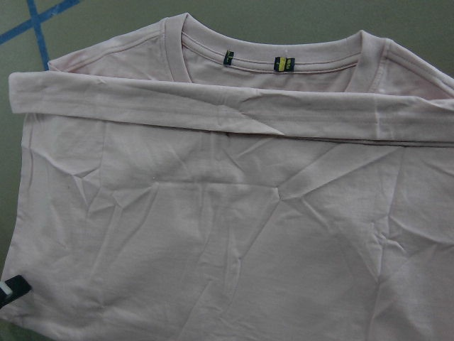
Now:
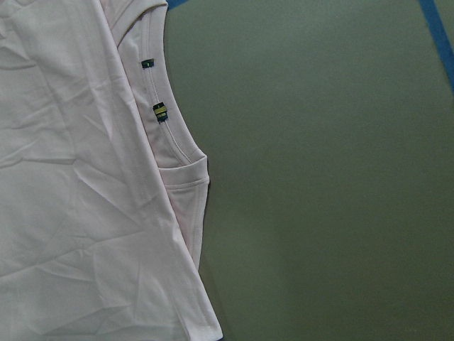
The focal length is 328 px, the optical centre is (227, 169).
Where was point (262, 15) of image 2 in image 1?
out of view
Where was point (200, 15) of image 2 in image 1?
out of view
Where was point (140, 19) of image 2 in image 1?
out of view
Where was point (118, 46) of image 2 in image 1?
out of view
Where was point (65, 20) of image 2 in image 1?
out of view
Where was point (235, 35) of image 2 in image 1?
out of view
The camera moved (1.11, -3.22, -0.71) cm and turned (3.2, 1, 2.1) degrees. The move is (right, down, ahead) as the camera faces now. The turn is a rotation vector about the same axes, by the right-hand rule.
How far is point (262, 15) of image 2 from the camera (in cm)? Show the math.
Same point in image 1: out of view, so can't triangulate
Depth ≈ 29.3 cm
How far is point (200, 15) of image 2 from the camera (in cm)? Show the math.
Same point in image 1: out of view, so can't triangulate
Depth ≈ 30.9 cm
